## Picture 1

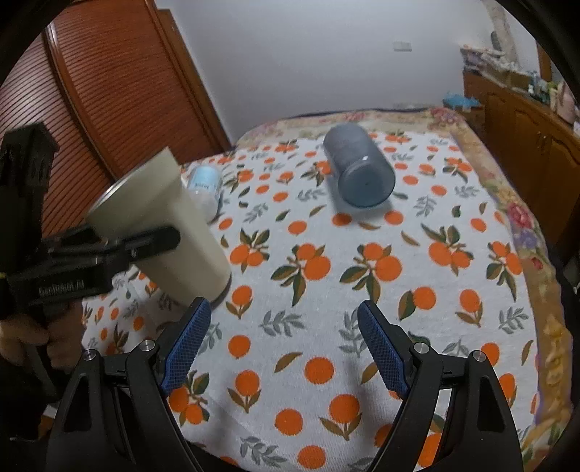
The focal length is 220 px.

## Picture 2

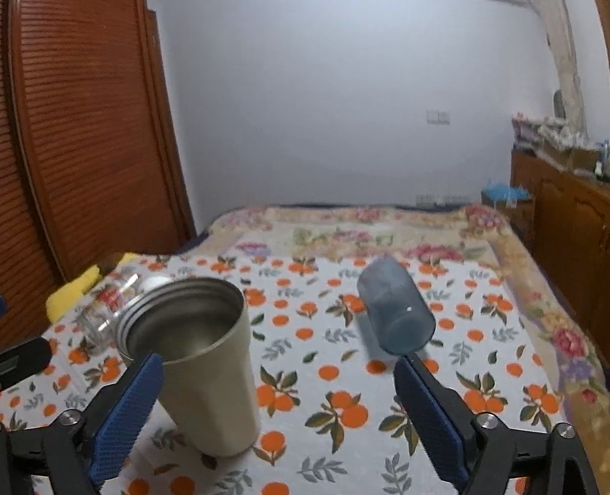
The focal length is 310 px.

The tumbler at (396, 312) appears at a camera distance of 28.9 cm.
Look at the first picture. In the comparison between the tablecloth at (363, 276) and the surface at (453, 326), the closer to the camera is the surface at (453, 326).
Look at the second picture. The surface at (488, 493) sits 4.3 cm from the camera.
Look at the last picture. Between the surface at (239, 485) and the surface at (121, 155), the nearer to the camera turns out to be the surface at (239, 485).
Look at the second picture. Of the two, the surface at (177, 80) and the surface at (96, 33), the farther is the surface at (177, 80).
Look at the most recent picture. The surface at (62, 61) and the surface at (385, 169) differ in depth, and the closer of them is the surface at (62, 61).
